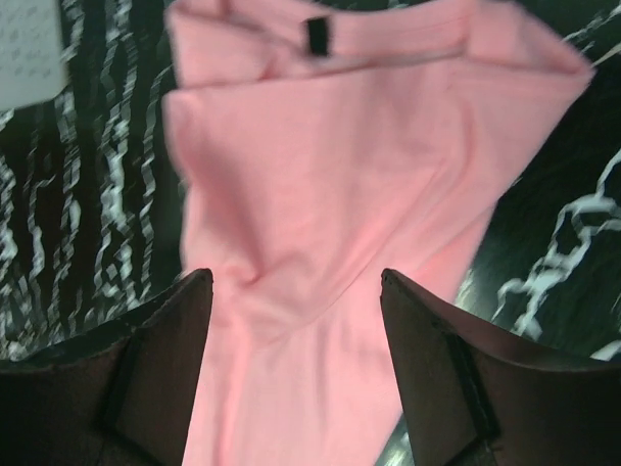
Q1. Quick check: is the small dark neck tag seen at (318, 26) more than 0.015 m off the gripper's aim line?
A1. Yes

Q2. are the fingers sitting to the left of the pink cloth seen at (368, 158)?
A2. Yes

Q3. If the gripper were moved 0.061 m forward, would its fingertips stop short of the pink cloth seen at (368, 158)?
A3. Yes

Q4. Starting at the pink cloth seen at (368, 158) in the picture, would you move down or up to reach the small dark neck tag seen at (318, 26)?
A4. up

